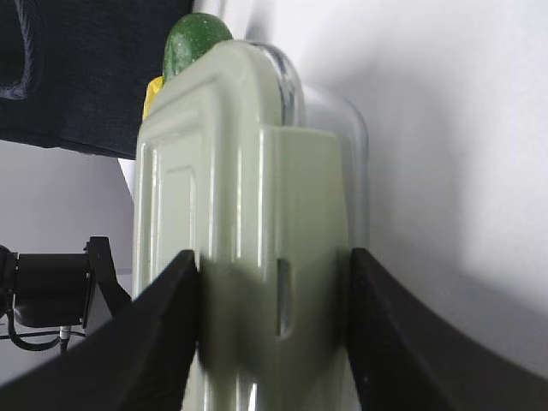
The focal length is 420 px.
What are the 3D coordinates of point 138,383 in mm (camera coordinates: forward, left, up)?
(70, 23, -32)

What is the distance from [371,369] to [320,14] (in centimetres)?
13.9

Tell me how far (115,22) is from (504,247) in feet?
0.99

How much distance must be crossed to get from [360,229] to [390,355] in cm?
6.3

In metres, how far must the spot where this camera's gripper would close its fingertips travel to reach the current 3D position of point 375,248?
0.04

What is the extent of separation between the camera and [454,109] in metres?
0.12

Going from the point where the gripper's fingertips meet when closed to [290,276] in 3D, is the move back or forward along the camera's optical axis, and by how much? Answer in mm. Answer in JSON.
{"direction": "back", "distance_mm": 26}

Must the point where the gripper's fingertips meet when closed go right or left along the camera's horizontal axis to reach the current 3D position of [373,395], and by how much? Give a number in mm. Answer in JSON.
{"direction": "right", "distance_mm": 24}

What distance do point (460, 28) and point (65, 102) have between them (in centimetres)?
30.7

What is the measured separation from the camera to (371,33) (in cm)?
14.8

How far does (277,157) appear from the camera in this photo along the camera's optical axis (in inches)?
3.75

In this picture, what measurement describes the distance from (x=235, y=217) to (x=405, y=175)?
60 mm

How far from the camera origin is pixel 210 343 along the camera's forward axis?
4.06 inches

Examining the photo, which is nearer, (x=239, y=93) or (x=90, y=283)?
(x=239, y=93)

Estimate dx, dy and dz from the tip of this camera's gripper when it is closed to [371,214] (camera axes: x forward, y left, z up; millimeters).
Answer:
(25, -34, 17)

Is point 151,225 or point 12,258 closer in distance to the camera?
point 151,225

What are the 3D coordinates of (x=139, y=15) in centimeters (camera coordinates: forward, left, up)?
(31.5, 10.2, 13.0)

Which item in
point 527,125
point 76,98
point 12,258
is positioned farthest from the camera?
point 12,258

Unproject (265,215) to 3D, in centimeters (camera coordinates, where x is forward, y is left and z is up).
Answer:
(9.4, 0.2, -0.6)

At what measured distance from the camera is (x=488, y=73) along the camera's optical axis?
10.8 cm

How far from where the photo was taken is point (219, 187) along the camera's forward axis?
105mm

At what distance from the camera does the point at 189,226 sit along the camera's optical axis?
0.418 ft

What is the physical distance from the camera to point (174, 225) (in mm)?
139

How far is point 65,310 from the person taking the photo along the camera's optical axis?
1.839 ft

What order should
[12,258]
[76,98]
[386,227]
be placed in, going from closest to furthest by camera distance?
1. [386,227]
2. [76,98]
3. [12,258]

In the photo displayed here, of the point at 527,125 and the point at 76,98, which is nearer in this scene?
the point at 527,125
